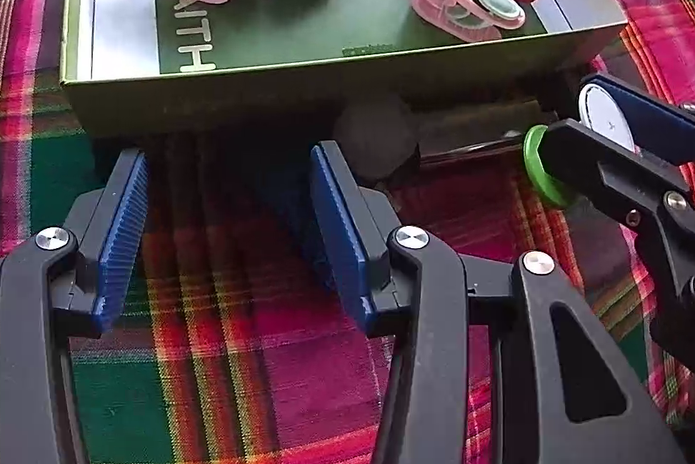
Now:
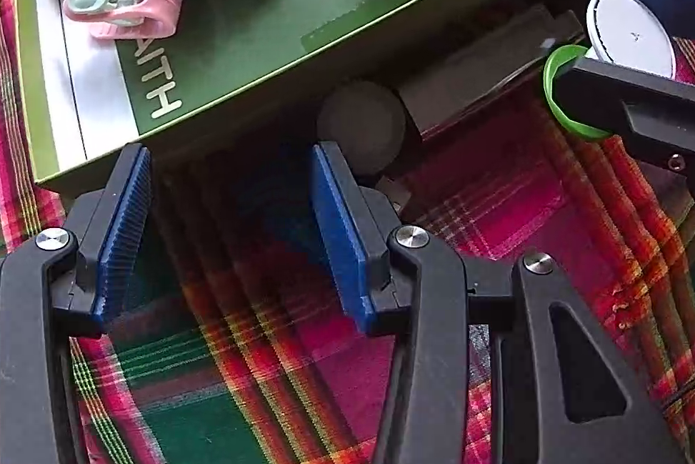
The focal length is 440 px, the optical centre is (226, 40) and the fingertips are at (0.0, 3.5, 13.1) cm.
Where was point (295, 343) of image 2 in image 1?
[248, 324]
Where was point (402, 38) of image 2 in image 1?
[426, 78]
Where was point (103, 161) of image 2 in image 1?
[118, 84]
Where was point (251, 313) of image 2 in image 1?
[210, 280]
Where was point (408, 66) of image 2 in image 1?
[423, 103]
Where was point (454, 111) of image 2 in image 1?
[451, 151]
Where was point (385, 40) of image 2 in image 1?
[412, 73]
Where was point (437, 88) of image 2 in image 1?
[441, 130]
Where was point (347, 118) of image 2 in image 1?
[367, 123]
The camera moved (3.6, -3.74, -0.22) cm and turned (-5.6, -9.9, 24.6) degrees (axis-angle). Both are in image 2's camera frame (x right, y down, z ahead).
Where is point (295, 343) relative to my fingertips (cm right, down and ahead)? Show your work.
In image 1: (248, 324)
Lens distortion: large, but it has little effect on this depth
Corrected for the turn = (248, 324) rotated by (5.6, 9.9, -24.6) degrees = (428, 229)
Disparity in x = 428 - 295 = 133 px
Pixels from centre = 428 - 226 = 202 px
Depth = (focal length · move right - pixels from centre · move ahead) / disparity = (440 · 3.6 - 202 · (-0.22)) / 133 = (1584 - (-44.44)) / 133 = 1628.44 / 133 = 12.2 cm
Right of the camera ≈ 2.3 cm
Down from the camera ≈ 10.2 cm
From the fingertips = (right, down, depth) - fingertips = (2.3, 10.2, 12.2) - (0.0, 3.5, 13.1) = (2.3, 6.7, -0.9) cm
Would the fingertips close on that exact spot? no
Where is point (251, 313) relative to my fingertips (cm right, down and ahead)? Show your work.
In image 1: (210, 280)
Lens distortion: large, but it has little effect on this depth
Corrected for the turn = (210, 280) rotated by (5.6, 9.9, -24.6) degrees = (374, 203)
Disparity in x = 374 - 251 = 123 px
Pixels from centre = 374 - 226 = 148 px
Depth = (focal length · move right - pixels from centre · move ahead) / disparity = (440 · 3.6 - 148 · (-0.22)) / 123 = (1584 - (-32.56)) / 123 = 1616.56 / 123 = 13.1 cm
Right of the camera ≈ 0.9 cm
Down from the camera ≈ 9.4 cm
From the fingertips = (right, down, depth) - fingertips = (0.9, 9.4, 13.1) - (0.0, 3.5, 13.1) = (0.9, 5.9, 0.0) cm
Would the fingertips close on that exact spot? no
